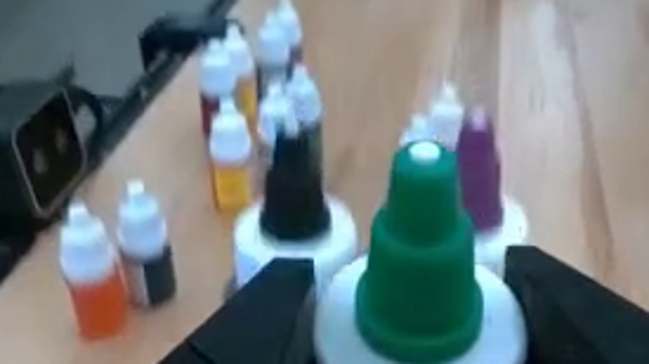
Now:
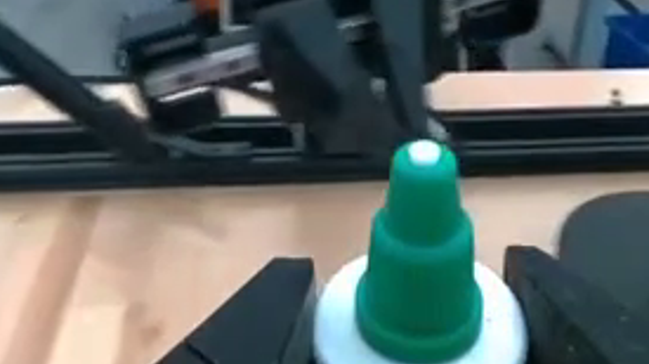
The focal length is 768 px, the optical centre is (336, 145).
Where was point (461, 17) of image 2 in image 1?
out of view
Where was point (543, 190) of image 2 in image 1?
out of view
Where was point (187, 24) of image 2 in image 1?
out of view
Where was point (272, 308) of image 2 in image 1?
on the gripper
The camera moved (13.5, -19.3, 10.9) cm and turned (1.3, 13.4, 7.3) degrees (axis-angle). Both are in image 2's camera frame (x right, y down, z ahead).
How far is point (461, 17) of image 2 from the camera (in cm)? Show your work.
In image 1: out of view, so can't triangulate
Estimated depth: about 34.0 cm
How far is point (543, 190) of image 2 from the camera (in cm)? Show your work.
In image 1: out of view, so can't triangulate
Estimated depth: about 56.4 cm
